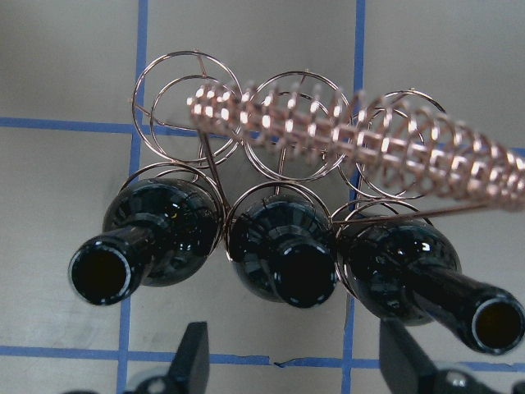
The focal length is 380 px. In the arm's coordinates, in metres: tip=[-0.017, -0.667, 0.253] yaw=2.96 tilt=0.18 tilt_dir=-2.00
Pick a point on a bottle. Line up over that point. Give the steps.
Bottle: at (162, 223)
Going straight down, the gripper lands at: (277, 297)
Gap right in the picture ≈ -0.065 m
Gap up in the picture ≈ 0.050 m
Picture right, in the arm's axes = (cos(yaw), sin(yaw)) = (cos(2.96), sin(2.96)) = (-0.984, 0.181)
Picture up, in the arm's axes = (-sin(yaw), cos(yaw)) = (-0.181, -0.984)
Move = gap right × picture right + gap up × picture up = -0.065 × (-0.984, 0.181) + 0.050 × (-0.181, -0.984) = (0.055, -0.061) m
New position = tip + move = (-0.017, -0.667) + (0.055, -0.061) = (0.038, -0.728) m
Distance to move = √(0.055² + (-0.061)²) = 0.082 m
Lined up before the move (within 0.02 m)? 0.082 ≥ 0.02, so no
